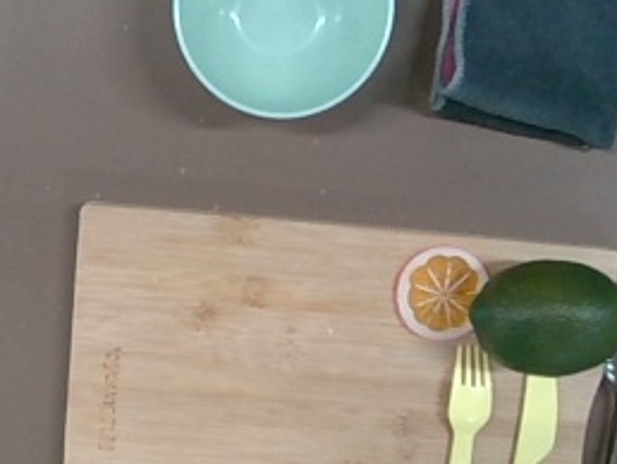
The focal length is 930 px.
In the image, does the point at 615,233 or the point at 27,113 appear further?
the point at 615,233

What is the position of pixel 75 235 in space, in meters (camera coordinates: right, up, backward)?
(-0.145, -0.002, -0.565)

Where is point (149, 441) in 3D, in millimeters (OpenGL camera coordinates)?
(-100, -131, -574)

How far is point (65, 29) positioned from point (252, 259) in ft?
0.589

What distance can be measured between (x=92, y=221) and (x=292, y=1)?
0.177 meters

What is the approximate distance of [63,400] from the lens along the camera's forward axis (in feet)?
1.902

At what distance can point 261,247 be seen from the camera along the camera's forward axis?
56.3 centimetres

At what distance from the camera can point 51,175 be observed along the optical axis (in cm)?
55.9

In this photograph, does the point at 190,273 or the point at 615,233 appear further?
the point at 615,233

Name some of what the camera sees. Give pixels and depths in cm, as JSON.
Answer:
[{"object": "cutting board", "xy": [285, 400], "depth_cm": 57.9}]

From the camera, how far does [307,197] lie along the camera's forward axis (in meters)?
0.576

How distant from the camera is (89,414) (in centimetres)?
56.8

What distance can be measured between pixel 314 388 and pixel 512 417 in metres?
0.125

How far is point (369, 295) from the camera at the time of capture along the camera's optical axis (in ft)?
1.882

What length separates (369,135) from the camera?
1.885 ft

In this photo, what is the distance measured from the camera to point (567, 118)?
56.1 cm

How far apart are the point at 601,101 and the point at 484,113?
6.6 centimetres
